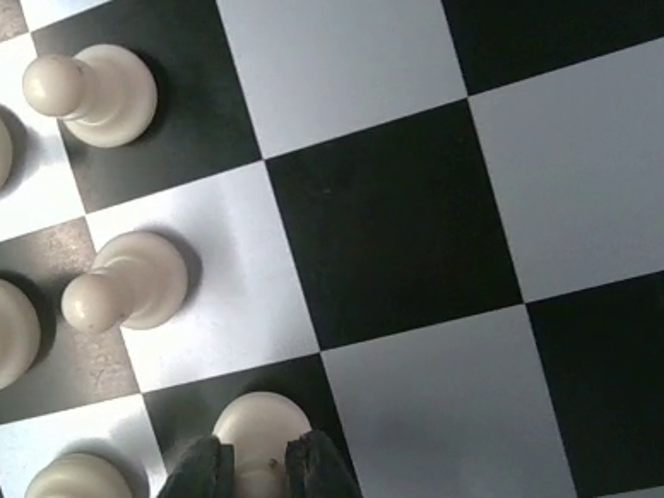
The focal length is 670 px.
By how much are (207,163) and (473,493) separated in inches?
2.60

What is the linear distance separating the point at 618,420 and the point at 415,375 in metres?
0.030

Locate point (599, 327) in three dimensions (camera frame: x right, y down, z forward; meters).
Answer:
(0.039, 0.011, 0.103)

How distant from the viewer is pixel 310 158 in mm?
103

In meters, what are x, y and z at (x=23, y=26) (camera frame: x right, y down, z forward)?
(-0.051, -0.037, 0.104)

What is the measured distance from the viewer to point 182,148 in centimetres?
10.4

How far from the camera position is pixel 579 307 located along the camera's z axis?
0.103 meters

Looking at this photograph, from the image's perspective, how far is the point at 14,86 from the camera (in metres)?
0.105

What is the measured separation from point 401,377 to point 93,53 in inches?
2.69

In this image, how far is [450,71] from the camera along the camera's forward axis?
9.9cm

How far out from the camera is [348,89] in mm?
101

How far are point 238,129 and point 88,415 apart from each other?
5.6 centimetres

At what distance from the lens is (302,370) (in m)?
0.108

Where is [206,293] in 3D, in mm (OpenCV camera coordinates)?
(-20, 7, 107)

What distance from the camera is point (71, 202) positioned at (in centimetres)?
10.7

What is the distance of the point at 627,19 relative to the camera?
0.317ft

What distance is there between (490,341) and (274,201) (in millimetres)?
39

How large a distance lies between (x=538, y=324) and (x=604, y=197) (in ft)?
0.067
